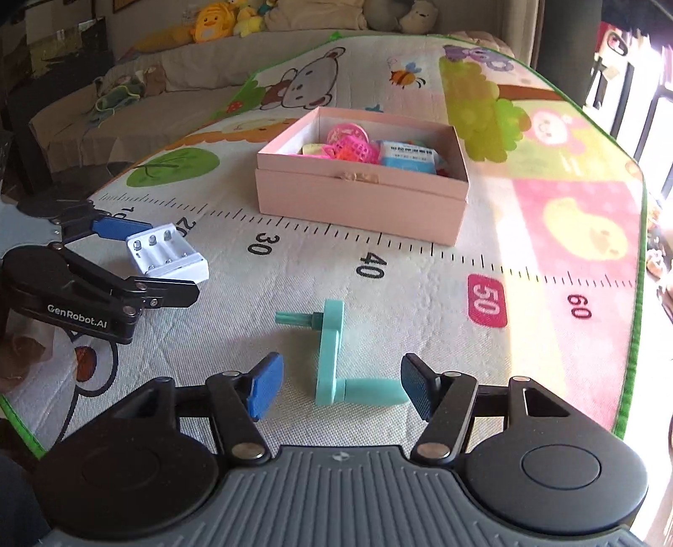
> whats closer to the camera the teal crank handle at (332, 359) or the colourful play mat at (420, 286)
The teal crank handle
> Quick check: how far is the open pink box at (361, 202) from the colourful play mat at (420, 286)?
9.4 cm
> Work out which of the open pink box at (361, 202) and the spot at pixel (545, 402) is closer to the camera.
The spot at pixel (545, 402)
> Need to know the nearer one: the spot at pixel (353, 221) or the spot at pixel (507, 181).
The spot at pixel (353, 221)
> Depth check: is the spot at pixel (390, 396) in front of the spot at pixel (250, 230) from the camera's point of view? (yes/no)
Yes
